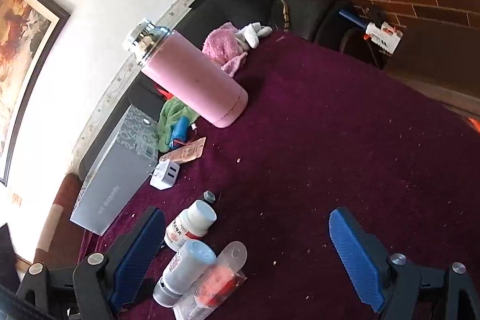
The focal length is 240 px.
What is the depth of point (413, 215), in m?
0.106
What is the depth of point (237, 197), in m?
0.227
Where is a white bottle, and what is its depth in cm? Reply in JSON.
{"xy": [193, 224], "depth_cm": 21.1}
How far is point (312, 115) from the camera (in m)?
0.207
